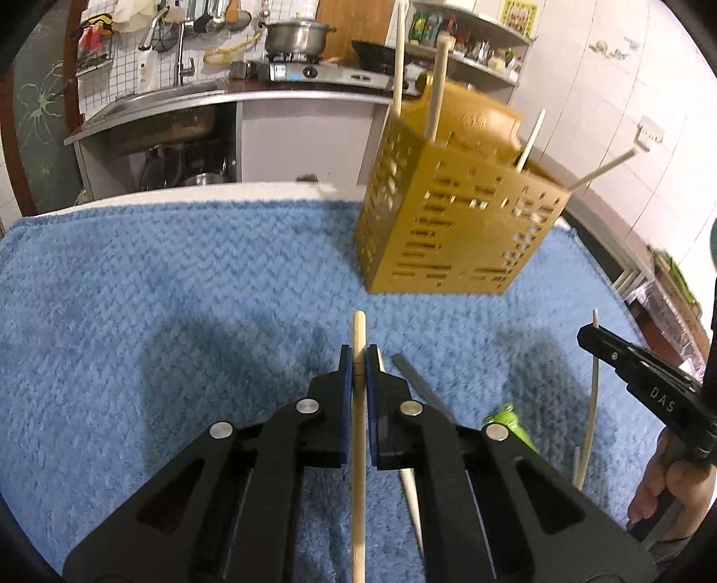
> Depth-wise, the spot at pixel (467, 255) or the spot at pixel (268, 386): which comes first?
The spot at pixel (268, 386).
> Depth-wise, the spot at pixel (328, 484) or the spot at pixel (510, 122): which comes first?
The spot at pixel (328, 484).
> Depth-wise, the spot at pixel (163, 250) or the spot at pixel (510, 106): which comes first?
The spot at pixel (163, 250).
> What is the distance between the camera and the spot at pixel (445, 184) (centimeters)?
Around 15.6 cm.
> What's the straight distance from the spot at pixel (445, 184) over to the spot at pixel (268, 386) (centimeters)?
Around 16.4 cm.
> Estimate, in the real 3D scene, the distance from the spot at pixel (467, 255) to the spot at pixel (328, 484). I need it in centimeters.
Around 19.0 cm.
